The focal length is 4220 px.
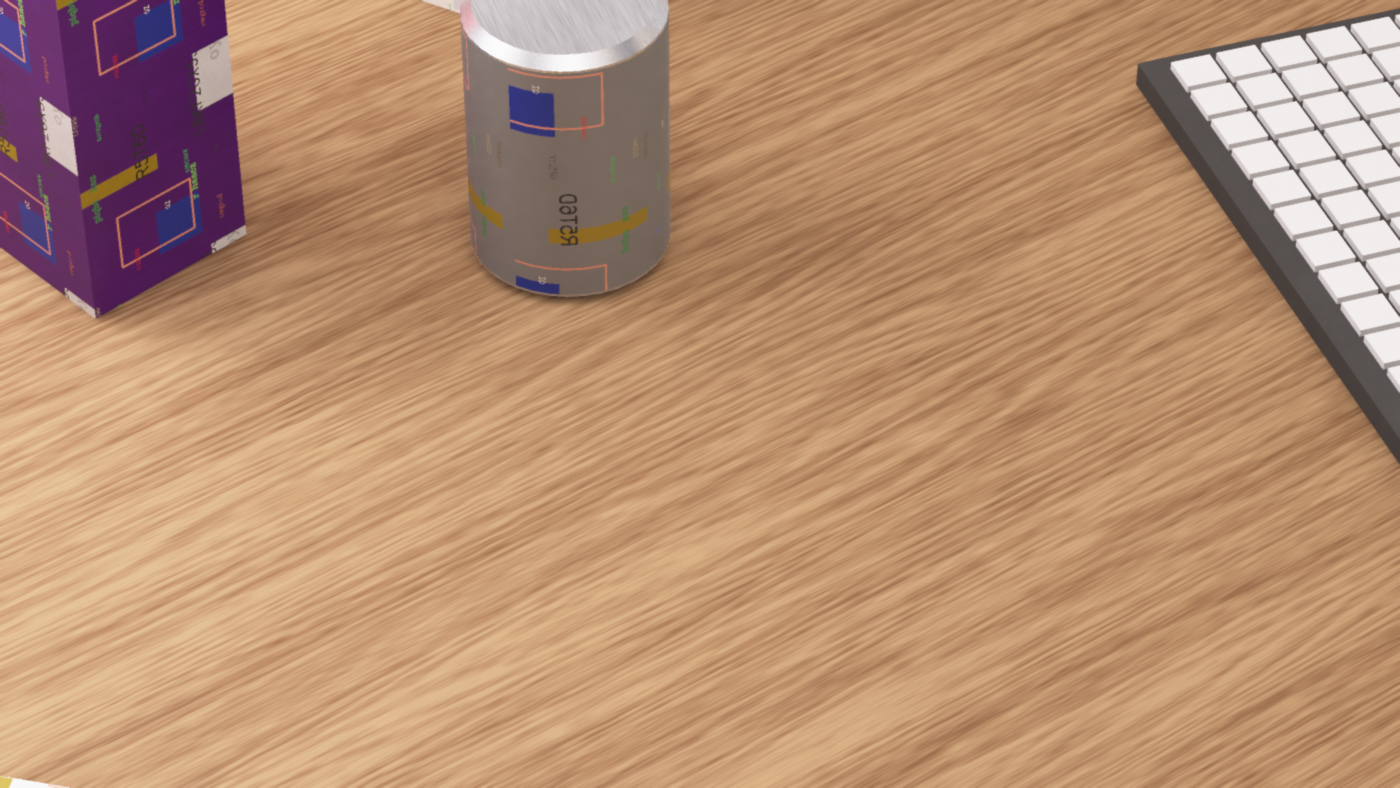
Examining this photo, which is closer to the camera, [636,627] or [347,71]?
[636,627]

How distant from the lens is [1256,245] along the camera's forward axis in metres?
1.551

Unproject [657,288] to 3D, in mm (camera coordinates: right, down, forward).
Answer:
(-16, -39, 1544)

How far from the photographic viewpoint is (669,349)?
1.518 m

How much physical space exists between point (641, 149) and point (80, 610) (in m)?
0.261

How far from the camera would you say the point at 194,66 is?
59.16 inches

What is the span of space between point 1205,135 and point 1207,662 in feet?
0.881

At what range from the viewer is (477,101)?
4.912 feet

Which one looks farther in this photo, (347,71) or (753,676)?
(347,71)

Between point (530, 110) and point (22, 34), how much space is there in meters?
0.178

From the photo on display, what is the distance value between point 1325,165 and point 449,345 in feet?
1.096

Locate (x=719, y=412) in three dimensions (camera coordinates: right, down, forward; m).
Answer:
(0.007, 0.007, 1.493)

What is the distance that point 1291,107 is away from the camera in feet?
5.243

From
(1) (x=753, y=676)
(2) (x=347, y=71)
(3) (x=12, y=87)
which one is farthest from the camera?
(2) (x=347, y=71)

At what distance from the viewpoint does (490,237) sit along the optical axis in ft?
5.029

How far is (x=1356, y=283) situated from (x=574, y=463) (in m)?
0.291

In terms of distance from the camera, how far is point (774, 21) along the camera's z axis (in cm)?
166.9

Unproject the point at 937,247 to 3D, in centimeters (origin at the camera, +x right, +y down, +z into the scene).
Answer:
(8.8, -5.4, 156.2)

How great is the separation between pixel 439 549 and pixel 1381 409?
0.332 metres

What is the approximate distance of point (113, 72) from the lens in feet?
4.838

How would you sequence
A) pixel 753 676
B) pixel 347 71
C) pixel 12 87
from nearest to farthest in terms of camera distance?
pixel 753 676 < pixel 12 87 < pixel 347 71

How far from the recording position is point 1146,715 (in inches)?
54.30

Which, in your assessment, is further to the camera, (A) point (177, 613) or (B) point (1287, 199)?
(B) point (1287, 199)
